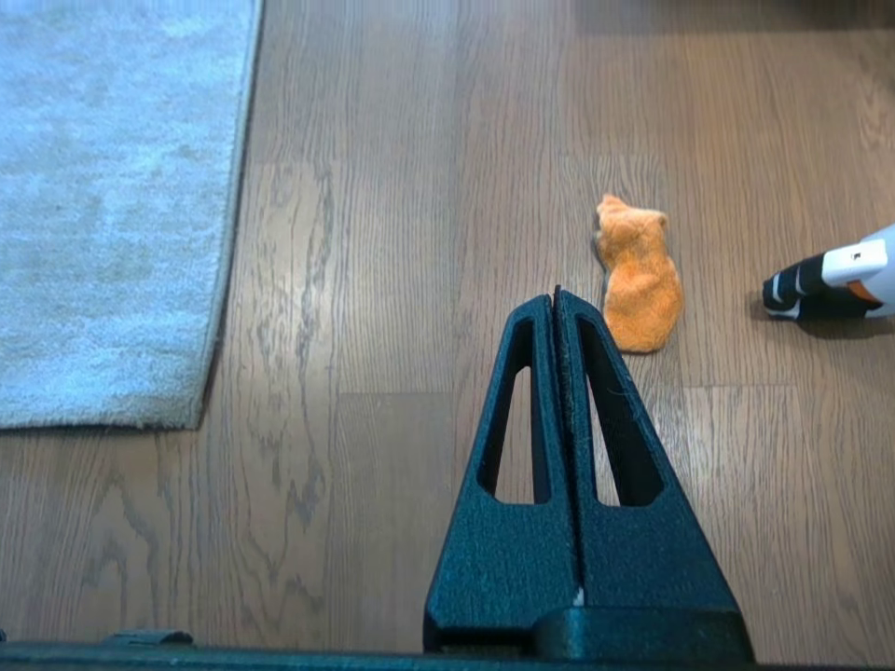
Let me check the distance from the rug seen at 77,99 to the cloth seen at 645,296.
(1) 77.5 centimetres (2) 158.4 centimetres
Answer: (1) 77.5 centimetres
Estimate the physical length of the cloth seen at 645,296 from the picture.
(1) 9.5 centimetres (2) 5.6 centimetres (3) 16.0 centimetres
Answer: (3) 16.0 centimetres
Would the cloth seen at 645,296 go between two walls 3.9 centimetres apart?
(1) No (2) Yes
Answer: (1) No
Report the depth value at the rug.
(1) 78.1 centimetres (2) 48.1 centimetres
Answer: (1) 78.1 centimetres
